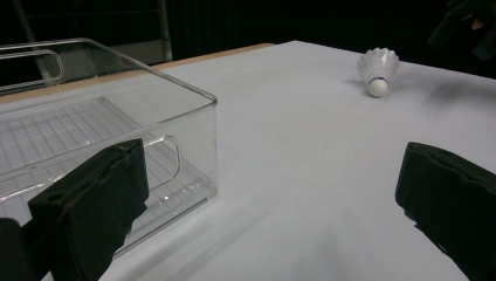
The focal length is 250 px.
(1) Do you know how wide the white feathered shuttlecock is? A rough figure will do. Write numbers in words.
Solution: Six centimetres.
